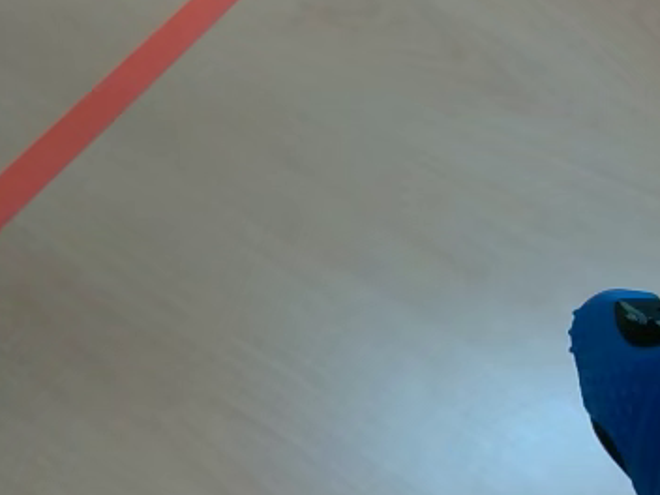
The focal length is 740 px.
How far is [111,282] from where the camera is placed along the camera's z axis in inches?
12.50

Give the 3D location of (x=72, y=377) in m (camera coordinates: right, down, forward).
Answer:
(-0.104, 0.053, 0.294)

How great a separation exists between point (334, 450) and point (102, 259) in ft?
0.429

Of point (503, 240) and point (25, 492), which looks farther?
point (503, 240)

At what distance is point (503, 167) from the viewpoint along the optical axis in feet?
1.221

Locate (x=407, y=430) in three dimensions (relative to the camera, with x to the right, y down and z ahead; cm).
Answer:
(3.2, 7.5, 29.7)

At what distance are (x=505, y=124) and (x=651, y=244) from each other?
0.096m

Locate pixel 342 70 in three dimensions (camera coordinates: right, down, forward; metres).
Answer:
(0.007, -0.093, 0.394)

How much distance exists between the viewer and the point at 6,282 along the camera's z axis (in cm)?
31.2

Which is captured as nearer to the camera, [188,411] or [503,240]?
[188,411]

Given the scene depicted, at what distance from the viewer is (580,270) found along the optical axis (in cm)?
34.6

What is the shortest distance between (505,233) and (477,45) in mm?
122

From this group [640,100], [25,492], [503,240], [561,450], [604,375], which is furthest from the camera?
[640,100]

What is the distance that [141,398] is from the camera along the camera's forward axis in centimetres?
29.2

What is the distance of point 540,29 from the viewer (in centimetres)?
42.7

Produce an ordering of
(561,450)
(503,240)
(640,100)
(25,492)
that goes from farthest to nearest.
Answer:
1. (640,100)
2. (503,240)
3. (561,450)
4. (25,492)

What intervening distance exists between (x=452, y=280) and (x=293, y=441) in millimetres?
105

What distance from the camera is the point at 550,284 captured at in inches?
13.41

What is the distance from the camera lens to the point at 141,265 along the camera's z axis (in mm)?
323

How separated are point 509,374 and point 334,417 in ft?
0.260

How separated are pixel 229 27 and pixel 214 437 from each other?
0.224 meters

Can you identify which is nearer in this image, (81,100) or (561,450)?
(561,450)

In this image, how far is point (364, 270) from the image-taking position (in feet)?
1.094
